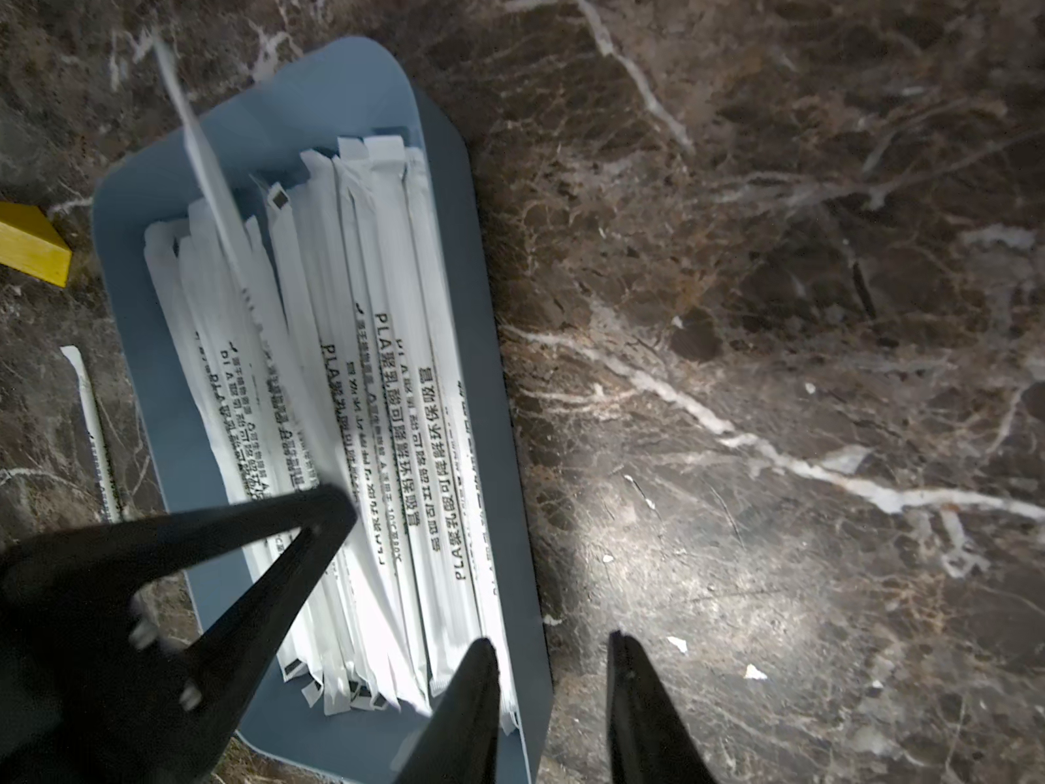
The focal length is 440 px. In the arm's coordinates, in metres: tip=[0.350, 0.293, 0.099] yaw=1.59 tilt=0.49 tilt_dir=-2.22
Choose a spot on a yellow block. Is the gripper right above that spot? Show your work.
Yellow block: at (25, 251)
Where the gripper would land: (635, 505)
Error right in the image ~ -0.383 m
Error up in the image ~ 0.105 m
Image right, in the arm's axes = (cos(yaw), sin(yaw)) = (cos(1.59), sin(1.59)) = (-0.019, 1.000)
Image up, in the arm's axes = (-sin(yaw), cos(yaw)) = (-1.000, -0.019)
Move = error right * image right + error up * image up = -0.383 * (-0.019, 1.000) + 0.105 * (-1.000, -0.019) = (-0.098, -0.385) m
Goal = tip + move = (0.350, 0.293) + (-0.098, -0.385) = (0.252, -0.092) m
Length of the move = sqrt((-0.098)**2 + (-0.385)**2) = 0.397 m
Lined up (within 0.02 m)? 0.397 >= 0.02, so no
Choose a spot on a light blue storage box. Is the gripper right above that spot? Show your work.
Light blue storage box: at (343, 93)
Where the gripper would land: (635, 505)
Error right in the image ~ -0.100 m
Error up in the image ~ 0.139 m
Image right, in the arm's axes = (cos(yaw), sin(yaw)) = (cos(1.59), sin(1.59)) = (-0.019, 1.000)
Image up, in the arm's axes = (-sin(yaw), cos(yaw)) = (-1.000, -0.019)
Move = error right * image right + error up * image up = -0.100 * (-0.019, 1.000) + 0.139 * (-1.000, -0.019) = (-0.137, -0.103) m
Goal = tip + move = (0.350, 0.293) + (-0.137, -0.103) = (0.213, 0.190) m
Length of the move = sqrt((-0.137)**2 + (-0.103)**2) = 0.171 m
Lined up (within 0.02 m)? 0.171 >= 0.02, so no
